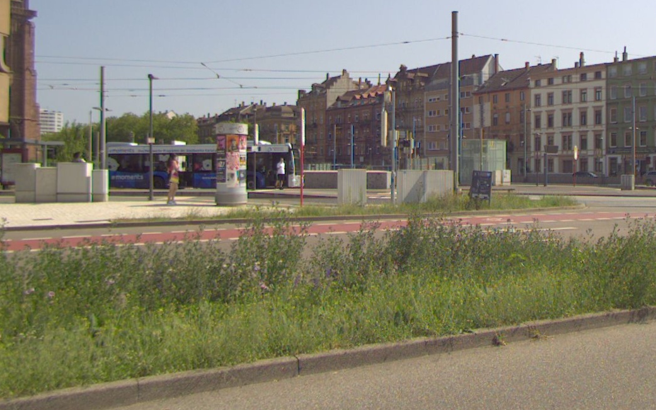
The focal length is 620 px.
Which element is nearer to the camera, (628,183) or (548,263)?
(548,263)

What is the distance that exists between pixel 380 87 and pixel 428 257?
18.9 metres

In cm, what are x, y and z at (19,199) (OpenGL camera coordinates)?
(-1102, 25, -2480)

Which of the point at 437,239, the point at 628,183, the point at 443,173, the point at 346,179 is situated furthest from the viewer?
the point at 628,183

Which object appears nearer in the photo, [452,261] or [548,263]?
[548,263]

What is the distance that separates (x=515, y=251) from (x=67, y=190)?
2144cm

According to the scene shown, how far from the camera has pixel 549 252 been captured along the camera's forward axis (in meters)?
6.89

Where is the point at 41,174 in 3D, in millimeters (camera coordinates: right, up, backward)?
(-10449, 1170, -25052)

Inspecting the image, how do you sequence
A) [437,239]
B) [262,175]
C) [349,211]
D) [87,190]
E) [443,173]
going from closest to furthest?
[437,239] < [349,211] < [443,173] < [87,190] < [262,175]

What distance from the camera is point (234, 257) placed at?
5962mm

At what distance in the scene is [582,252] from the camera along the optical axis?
6.28 m

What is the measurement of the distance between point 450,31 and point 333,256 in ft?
58.1

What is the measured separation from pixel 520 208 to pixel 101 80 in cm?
2806

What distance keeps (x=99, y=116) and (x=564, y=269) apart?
35884 millimetres

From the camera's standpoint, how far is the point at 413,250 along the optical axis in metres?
6.92

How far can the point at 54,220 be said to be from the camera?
16.8 m

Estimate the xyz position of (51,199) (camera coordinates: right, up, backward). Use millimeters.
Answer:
(-9754, 260, -24324)

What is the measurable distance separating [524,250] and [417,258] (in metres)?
1.33

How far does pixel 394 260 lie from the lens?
6837 millimetres

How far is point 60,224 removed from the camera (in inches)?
642

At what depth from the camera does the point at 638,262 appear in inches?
231

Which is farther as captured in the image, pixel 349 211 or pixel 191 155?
pixel 191 155

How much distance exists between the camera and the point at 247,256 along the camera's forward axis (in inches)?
245
